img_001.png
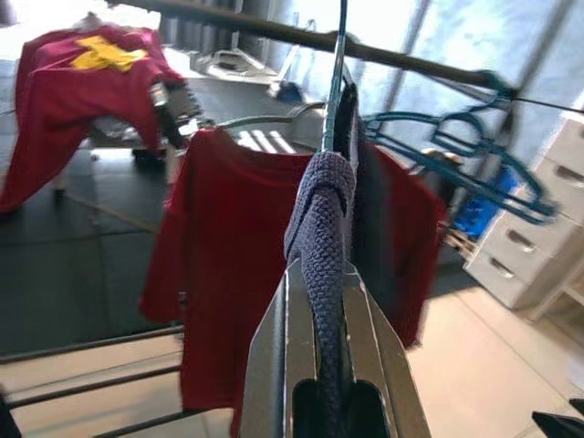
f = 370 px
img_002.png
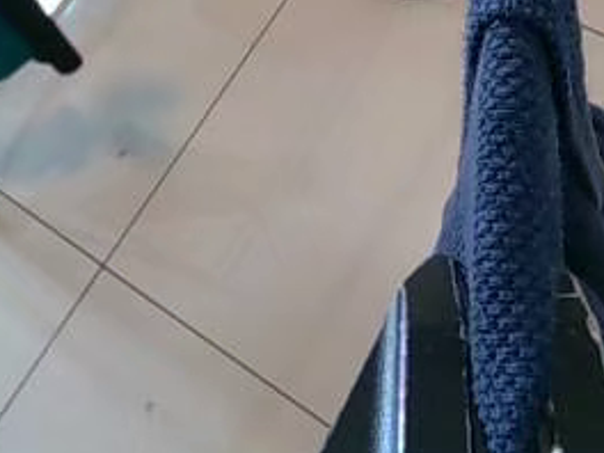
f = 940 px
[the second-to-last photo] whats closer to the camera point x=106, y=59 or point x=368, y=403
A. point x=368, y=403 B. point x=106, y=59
A. point x=368, y=403
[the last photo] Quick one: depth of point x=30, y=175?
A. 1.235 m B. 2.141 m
A. 1.235 m
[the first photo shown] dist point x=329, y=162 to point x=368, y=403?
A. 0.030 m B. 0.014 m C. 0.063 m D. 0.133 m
C. 0.063 m
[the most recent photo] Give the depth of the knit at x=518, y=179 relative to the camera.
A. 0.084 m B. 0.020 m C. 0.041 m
A. 0.084 m
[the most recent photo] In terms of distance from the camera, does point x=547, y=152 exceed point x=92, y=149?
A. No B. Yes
A. No
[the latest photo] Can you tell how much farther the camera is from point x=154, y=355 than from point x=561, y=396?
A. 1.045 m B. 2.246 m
A. 1.045 m
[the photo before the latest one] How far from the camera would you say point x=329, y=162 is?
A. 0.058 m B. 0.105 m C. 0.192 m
B. 0.105 m
